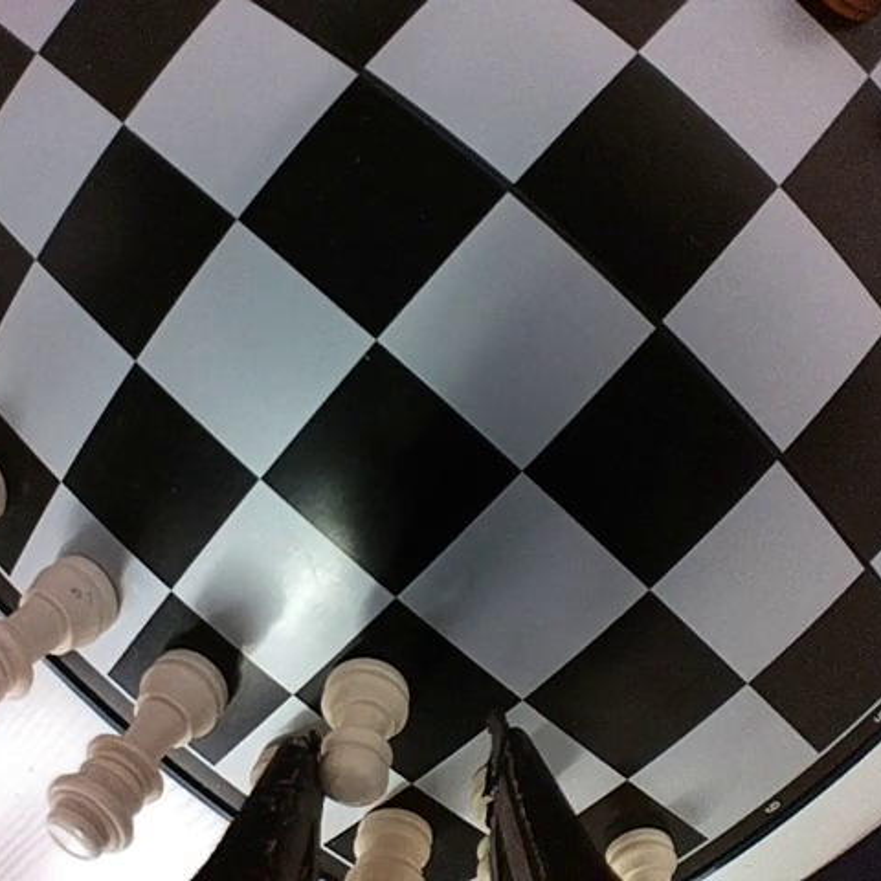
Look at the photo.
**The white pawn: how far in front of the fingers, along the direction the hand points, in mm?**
9 millimetres

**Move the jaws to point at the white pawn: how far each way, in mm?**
7 millimetres to the left and 0 millimetres up

